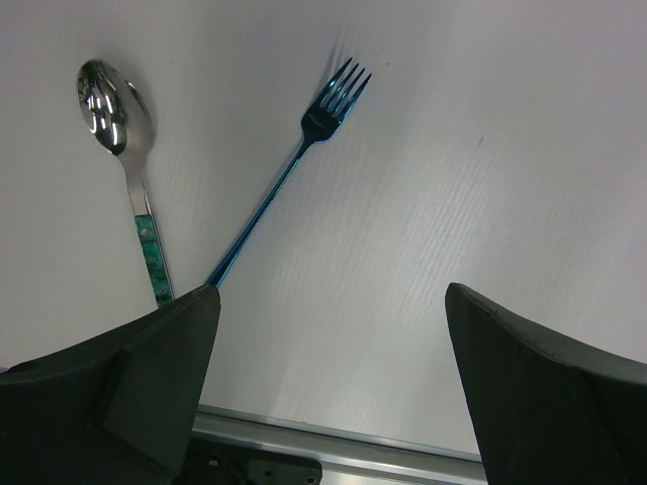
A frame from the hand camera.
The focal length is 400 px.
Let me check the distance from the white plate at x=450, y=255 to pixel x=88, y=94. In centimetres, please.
The camera can't see the white plate from here.
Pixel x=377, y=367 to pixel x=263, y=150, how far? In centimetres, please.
20.3 cm
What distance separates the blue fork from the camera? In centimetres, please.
27.9 cm
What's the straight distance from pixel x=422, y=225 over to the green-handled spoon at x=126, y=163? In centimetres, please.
21.3 cm
